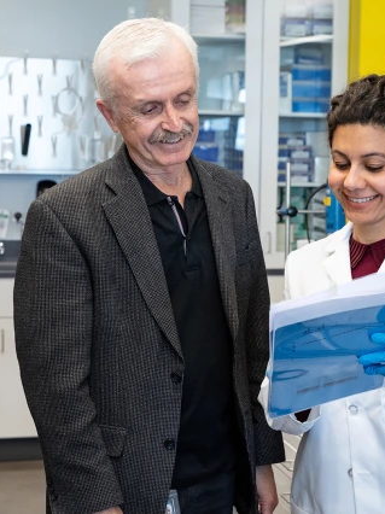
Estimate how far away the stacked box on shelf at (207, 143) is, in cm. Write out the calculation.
Edge pixels: (208, 129), (208, 161)
Actual size ≈ 18.3 cm
Apparent size = 161 − 129 = 32 px
Focal length ≈ 920 px
Depth = focal length × actual size / apparent size = 920 × 18.3 / 32 = 526.1 cm
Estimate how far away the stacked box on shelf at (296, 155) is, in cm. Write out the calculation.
Edge pixels: (296, 133), (296, 181)
Actual size ≈ 27.9 cm
Apparent size = 181 − 133 = 48 px
Depth = focal length × actual size / apparent size = 920 × 27.9 / 48 = 534.8 cm
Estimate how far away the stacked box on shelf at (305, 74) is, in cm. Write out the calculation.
Edge pixels: (305, 44), (305, 113)
Actual size ≈ 39.6 cm
Apparent size = 113 − 44 = 69 px
Depth = focal length × actual size / apparent size = 920 × 39.6 / 69 = 528.0 cm
